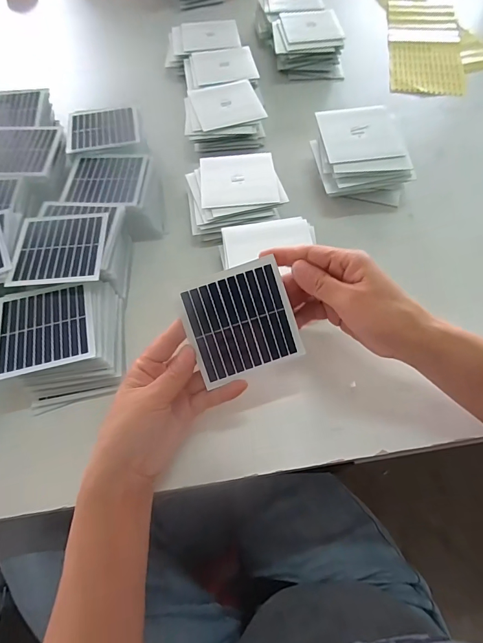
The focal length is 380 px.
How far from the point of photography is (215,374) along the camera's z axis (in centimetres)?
31.9

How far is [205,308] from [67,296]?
0.153 meters

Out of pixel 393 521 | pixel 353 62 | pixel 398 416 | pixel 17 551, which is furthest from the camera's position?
pixel 393 521

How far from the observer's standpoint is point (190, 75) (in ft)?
1.851

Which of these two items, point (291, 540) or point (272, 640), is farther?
point (291, 540)

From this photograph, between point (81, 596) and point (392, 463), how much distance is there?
3.063ft

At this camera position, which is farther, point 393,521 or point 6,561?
point 393,521

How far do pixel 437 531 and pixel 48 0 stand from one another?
1.533 m

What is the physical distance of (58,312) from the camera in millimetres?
364

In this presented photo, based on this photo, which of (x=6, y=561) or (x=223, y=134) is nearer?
(x=6, y=561)

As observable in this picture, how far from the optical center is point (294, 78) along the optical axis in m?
0.634

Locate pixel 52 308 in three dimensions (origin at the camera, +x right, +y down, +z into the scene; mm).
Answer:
(-183, -13, 366)

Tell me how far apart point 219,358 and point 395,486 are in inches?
35.74

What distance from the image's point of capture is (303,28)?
619 mm

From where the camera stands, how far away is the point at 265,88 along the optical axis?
2.008 feet

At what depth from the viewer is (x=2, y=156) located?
1.542ft

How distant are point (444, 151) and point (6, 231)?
0.554m

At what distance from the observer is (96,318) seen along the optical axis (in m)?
0.362

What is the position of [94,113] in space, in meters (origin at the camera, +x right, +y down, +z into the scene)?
(-0.197, -0.280, 0.510)

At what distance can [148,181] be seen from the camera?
45.5 centimetres

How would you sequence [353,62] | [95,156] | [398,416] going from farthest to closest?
[353,62] → [95,156] → [398,416]

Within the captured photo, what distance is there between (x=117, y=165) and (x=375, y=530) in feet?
1.845

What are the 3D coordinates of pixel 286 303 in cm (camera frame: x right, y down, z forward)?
(3.8, -1.5, 32.1)
